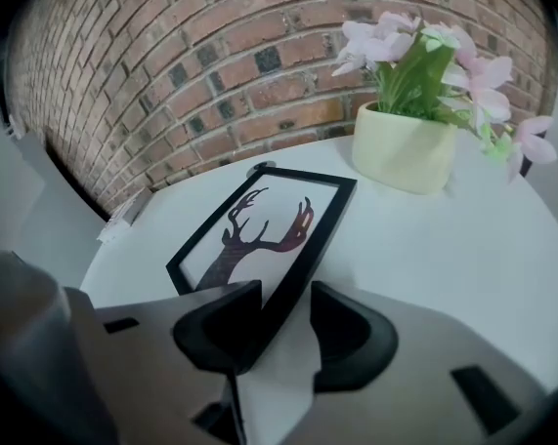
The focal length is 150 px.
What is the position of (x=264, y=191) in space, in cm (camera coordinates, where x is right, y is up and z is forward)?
(-2.1, 4.3, 20.3)

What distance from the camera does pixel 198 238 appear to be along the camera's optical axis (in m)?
0.187

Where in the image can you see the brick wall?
(164,62)

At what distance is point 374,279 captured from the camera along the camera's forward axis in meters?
0.103

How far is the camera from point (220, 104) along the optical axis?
0.237m

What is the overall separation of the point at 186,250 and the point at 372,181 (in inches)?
10.23

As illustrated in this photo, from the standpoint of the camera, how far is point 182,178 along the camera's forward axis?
15.72 inches

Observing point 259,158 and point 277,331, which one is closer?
point 277,331

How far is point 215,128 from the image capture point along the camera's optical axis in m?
0.280

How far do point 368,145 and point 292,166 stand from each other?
12.8 centimetres

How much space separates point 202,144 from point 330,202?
337mm

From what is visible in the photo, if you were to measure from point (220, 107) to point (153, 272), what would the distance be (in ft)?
1.082

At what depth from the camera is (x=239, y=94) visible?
0.722 ft

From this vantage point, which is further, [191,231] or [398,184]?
[191,231]

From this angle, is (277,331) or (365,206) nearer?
(277,331)

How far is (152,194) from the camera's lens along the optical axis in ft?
1.422

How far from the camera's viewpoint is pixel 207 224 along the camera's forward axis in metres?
0.197

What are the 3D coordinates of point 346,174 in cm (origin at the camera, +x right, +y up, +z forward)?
(9.3, 6.6, 18.4)
